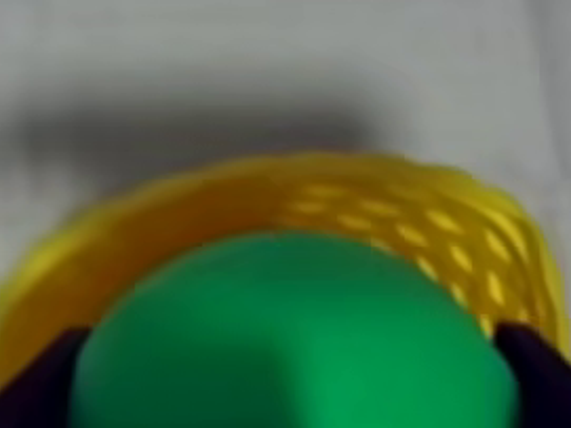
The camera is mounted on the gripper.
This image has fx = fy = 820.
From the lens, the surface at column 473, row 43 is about 36.9 centimeters away.
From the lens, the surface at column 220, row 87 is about 34.7 centimeters away.
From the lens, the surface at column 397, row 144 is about 35.6 centimeters away.
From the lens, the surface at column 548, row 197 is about 36.5 centimeters away.
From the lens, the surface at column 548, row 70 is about 37.4 centimeters away.
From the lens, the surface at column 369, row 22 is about 36.2 centimeters away.
